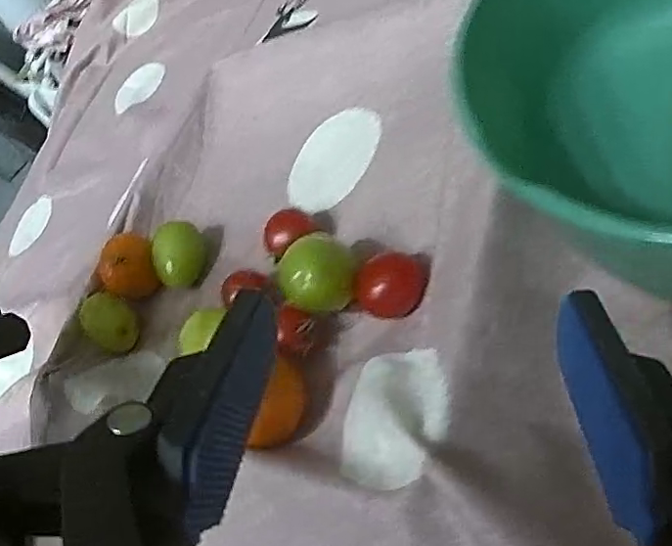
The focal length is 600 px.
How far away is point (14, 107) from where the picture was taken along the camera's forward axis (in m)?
1.422

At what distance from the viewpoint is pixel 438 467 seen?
182 millimetres

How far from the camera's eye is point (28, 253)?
544 millimetres

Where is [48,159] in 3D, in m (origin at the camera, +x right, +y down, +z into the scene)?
(-0.340, -0.116, 0.638)

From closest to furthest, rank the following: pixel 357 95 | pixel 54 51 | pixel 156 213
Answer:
pixel 357 95 < pixel 156 213 < pixel 54 51

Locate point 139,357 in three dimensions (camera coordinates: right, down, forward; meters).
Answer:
(-0.125, 0.057, 0.368)

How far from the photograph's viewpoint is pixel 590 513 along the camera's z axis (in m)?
0.169

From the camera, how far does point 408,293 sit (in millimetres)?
255

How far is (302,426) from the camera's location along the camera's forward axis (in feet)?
0.875

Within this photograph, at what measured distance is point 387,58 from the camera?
1.171 feet

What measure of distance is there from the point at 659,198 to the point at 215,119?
0.330m

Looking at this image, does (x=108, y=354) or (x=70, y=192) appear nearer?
(x=108, y=354)

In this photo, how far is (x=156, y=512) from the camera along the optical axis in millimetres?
73

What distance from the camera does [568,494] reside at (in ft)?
0.571

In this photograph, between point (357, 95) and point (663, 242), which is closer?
point (663, 242)

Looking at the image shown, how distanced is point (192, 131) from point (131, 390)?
0.206m

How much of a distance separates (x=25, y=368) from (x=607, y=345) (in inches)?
18.11

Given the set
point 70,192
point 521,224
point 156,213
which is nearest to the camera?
point 521,224

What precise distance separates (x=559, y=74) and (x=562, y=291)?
0.108 m

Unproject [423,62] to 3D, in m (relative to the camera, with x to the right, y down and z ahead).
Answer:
(0.051, -0.124, 0.337)

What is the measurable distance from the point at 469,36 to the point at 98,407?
269 millimetres

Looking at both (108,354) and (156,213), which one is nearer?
(108,354)

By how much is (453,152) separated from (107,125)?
44.5 cm
